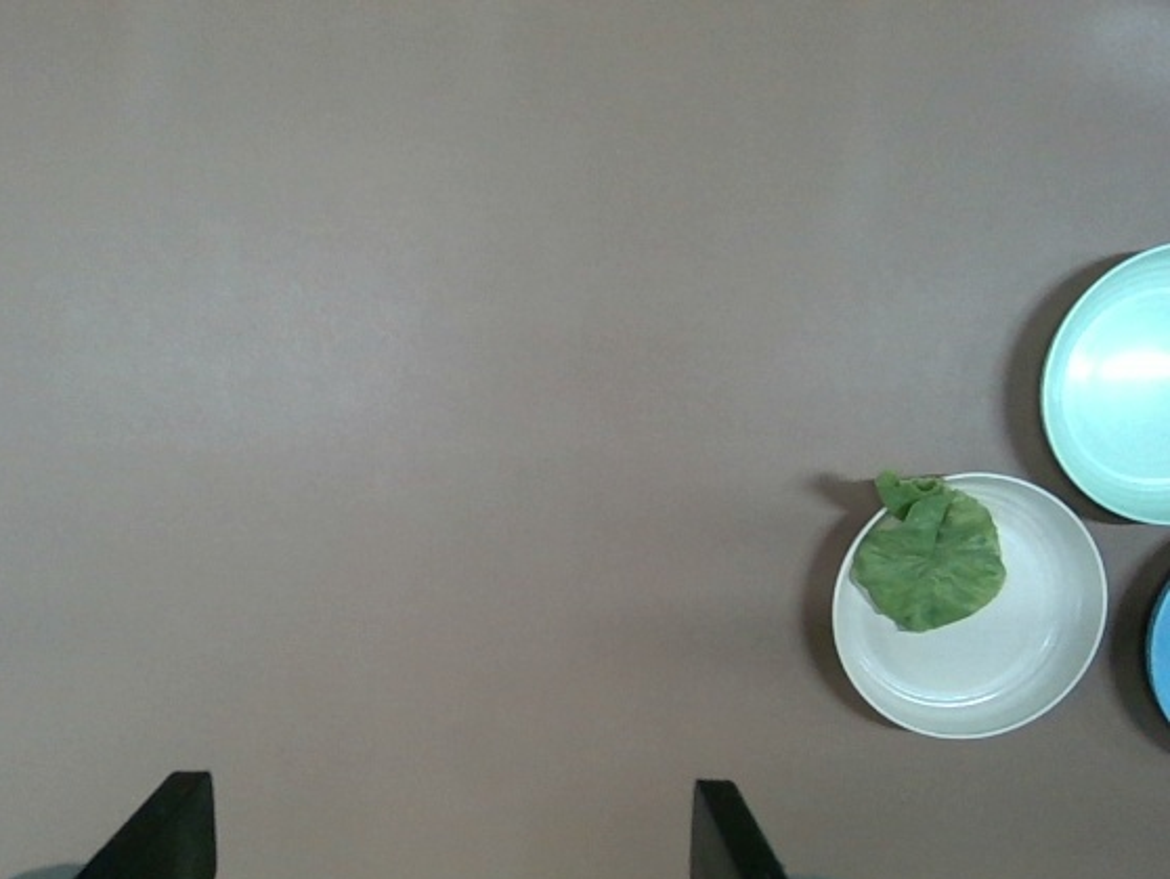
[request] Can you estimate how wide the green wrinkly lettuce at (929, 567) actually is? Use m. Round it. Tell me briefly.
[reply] Side to side, the width of the green wrinkly lettuce at (929, 567) is about 0.11 m.
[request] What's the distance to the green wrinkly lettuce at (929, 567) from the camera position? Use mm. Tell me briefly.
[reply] The z-distance from the camera to the green wrinkly lettuce at (929, 567) is 588 mm.
